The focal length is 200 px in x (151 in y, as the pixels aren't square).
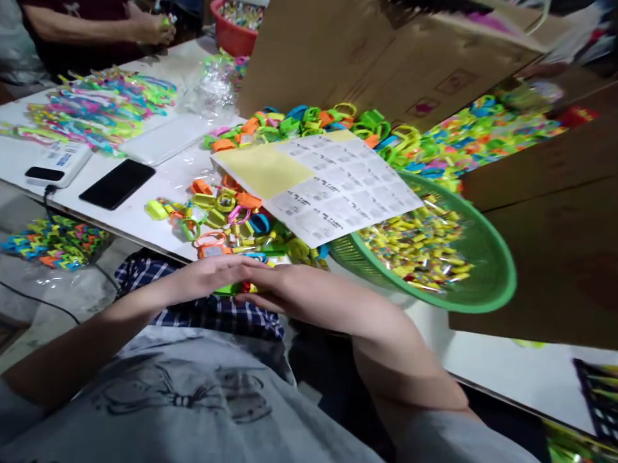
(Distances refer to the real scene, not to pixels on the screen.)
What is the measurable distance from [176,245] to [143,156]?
0.293 meters

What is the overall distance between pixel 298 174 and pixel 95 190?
1.364 ft

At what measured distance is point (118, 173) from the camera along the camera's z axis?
0.307 meters

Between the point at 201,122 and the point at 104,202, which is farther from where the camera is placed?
the point at 201,122

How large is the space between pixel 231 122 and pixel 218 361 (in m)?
0.771

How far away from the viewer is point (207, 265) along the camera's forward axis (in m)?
0.197

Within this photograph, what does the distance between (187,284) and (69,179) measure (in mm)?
392

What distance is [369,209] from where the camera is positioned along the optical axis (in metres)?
0.433

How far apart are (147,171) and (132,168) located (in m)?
0.031

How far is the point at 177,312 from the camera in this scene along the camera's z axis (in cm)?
33.2

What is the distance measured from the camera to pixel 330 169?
450mm

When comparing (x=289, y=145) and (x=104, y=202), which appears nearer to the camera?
(x=104, y=202)

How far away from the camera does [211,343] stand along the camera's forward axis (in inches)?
12.95

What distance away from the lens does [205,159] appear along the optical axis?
462mm

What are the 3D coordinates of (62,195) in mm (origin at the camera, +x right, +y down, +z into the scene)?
(-443, -93, 231)

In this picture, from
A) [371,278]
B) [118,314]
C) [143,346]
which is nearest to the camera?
[118,314]

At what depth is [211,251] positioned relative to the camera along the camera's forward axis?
0.340 meters

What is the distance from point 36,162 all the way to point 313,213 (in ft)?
1.781

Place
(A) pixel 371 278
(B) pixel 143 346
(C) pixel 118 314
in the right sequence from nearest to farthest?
(C) pixel 118 314, (B) pixel 143 346, (A) pixel 371 278

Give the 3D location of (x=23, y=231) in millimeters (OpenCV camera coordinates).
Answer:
(-1026, 1, 397)

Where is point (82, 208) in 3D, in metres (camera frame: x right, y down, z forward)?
(-0.405, -0.060, 0.245)

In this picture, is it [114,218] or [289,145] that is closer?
[114,218]

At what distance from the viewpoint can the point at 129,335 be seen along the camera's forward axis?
16.8 centimetres
